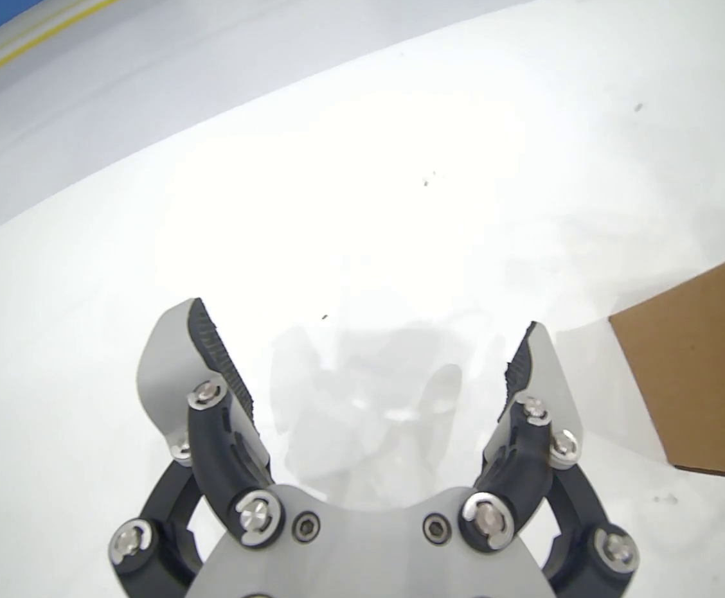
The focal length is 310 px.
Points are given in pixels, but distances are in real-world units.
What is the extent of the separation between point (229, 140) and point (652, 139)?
30.8 centimetres

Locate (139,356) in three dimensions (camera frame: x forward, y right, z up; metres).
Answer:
(0.177, -0.131, -0.034)

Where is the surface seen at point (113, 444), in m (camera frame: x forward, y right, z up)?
(0.160, -0.136, -0.079)

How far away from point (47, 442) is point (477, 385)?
0.24m

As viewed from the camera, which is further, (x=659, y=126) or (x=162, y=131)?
(x=162, y=131)

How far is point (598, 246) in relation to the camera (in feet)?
0.59

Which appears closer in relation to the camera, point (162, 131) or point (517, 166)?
point (517, 166)

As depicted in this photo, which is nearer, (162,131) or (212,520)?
(212,520)

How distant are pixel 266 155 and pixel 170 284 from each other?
112mm

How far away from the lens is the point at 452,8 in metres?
1.33

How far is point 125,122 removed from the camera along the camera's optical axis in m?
1.24

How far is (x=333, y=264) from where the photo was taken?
189mm

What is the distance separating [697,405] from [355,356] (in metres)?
0.15

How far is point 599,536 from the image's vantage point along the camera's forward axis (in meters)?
0.06

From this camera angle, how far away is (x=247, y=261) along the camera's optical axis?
194 mm

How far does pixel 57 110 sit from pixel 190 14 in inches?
30.43

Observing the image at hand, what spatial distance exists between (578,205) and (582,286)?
5.6cm

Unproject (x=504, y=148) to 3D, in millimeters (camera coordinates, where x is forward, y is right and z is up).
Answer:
(210, 98, 104)

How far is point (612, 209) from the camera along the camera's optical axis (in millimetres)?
188

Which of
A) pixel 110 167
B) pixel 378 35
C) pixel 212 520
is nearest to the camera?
pixel 212 520

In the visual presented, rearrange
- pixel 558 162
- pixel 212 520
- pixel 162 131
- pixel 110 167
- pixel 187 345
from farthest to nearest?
pixel 162 131 → pixel 110 167 → pixel 558 162 → pixel 212 520 → pixel 187 345

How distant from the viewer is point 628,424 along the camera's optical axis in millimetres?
144

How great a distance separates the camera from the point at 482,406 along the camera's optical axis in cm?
15.3
